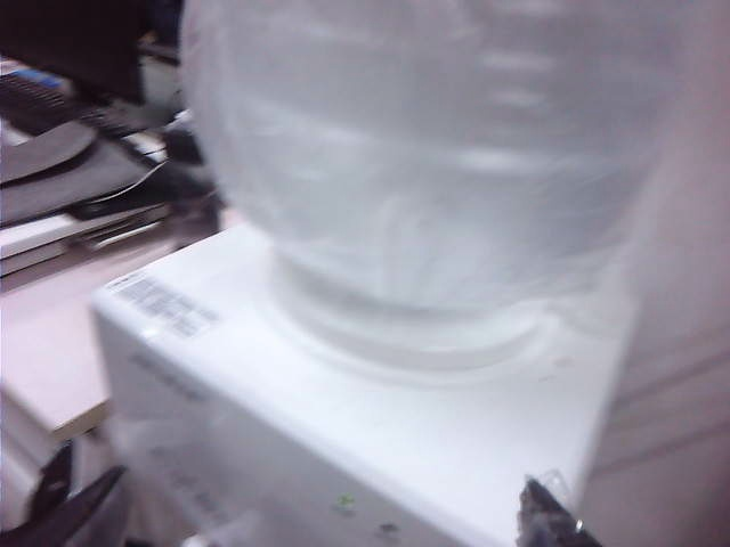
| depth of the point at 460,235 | 0.225 m. |
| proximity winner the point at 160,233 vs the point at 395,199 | The point at 395,199. |
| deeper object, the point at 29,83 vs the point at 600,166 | The point at 29,83. |
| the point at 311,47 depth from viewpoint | 0.196 m. |
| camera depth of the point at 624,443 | 0.486 m. |
